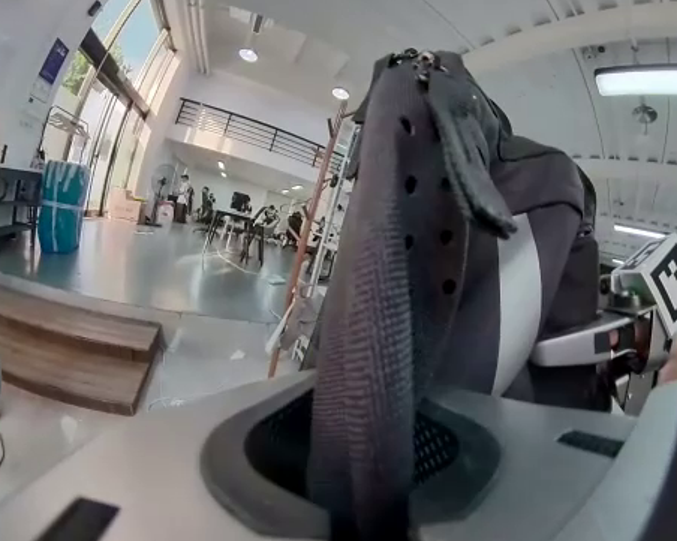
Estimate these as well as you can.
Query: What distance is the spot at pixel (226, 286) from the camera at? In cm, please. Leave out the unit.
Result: 224.3
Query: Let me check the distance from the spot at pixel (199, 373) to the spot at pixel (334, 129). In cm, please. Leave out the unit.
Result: 171.1
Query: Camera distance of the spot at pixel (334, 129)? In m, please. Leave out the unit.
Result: 0.923
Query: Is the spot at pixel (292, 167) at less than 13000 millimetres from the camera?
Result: Yes.
